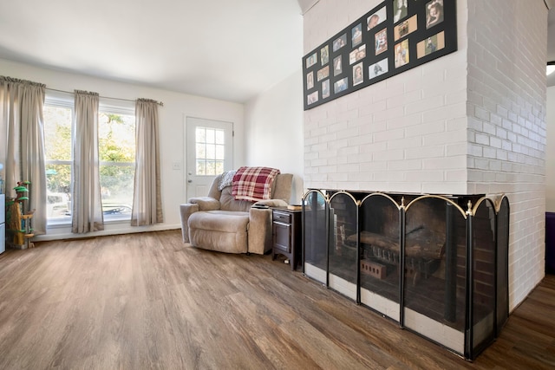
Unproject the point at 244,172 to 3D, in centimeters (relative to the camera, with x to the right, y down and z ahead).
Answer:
(-48, -19, 355)

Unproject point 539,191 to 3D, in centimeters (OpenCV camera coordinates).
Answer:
(207, 5, 190)

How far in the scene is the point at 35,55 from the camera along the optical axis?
292cm

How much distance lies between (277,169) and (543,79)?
9.12ft

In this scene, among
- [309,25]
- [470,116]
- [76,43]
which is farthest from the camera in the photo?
[76,43]

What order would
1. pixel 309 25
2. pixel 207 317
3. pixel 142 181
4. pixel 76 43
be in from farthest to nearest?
pixel 142 181 > pixel 76 43 > pixel 309 25 > pixel 207 317

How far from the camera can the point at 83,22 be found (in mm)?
2348

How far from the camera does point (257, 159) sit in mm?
4336

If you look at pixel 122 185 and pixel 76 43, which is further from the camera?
pixel 122 185

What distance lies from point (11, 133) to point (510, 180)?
506 cm

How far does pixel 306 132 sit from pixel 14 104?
147 inches

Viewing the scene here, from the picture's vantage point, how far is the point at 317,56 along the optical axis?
2.03 m

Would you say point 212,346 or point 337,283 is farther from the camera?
point 337,283

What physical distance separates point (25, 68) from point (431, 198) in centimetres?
479

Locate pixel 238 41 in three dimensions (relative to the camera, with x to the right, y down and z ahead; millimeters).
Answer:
(-439, -1603, 2686)

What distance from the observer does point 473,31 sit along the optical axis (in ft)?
3.87

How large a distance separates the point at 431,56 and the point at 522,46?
0.92 m

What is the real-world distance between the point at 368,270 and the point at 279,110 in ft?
9.25

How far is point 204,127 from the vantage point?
4.46m

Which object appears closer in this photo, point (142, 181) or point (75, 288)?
point (75, 288)

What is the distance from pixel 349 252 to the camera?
172cm

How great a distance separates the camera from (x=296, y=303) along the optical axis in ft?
5.40

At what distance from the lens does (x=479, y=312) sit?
3.90 ft
